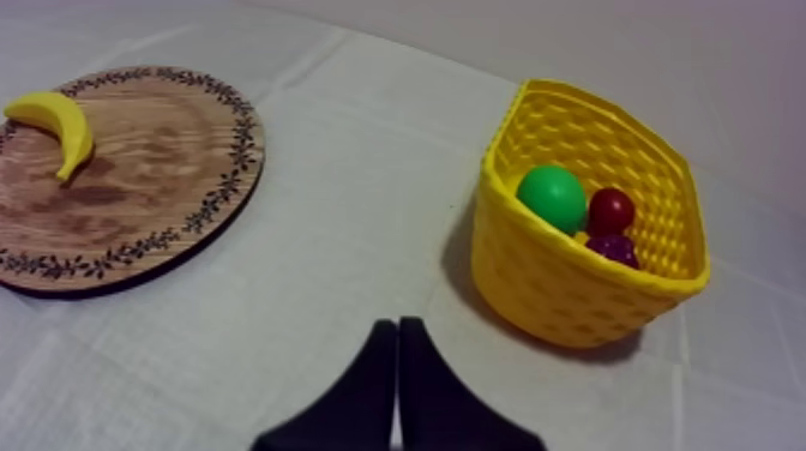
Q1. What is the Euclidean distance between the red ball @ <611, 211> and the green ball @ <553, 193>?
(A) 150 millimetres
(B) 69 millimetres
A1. B

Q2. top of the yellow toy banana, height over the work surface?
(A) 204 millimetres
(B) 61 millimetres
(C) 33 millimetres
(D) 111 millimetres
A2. C

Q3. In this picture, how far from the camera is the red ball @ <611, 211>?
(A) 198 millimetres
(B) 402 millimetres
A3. B

